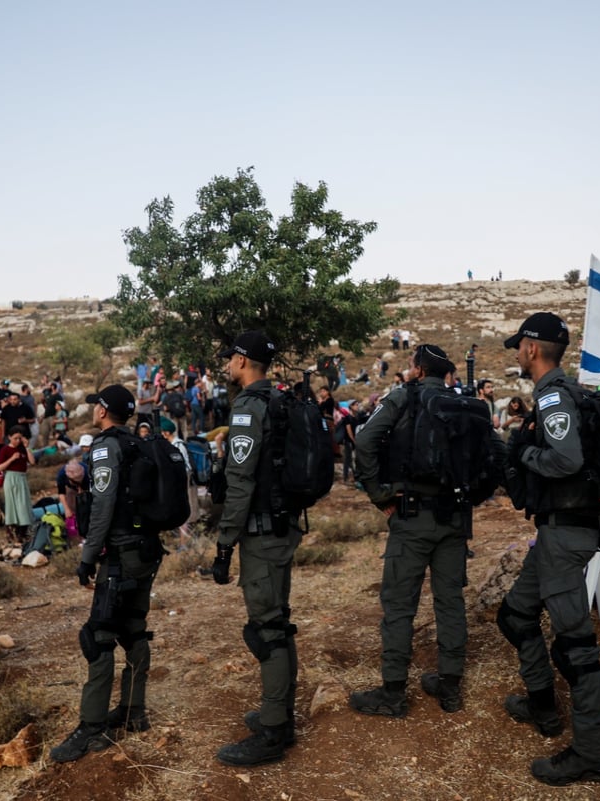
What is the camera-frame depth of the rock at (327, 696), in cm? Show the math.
Opposite edges: (308, 708), (347, 694)
Real span across the view ≈ 26.8 cm
Apparent span = √((347 − 308)² + (708 − 694)²) = 41 px
Focal length ≈ 720 px
Depth = focal length × real span / apparent span = 720 × 26.8 / 41 = 470.6 cm
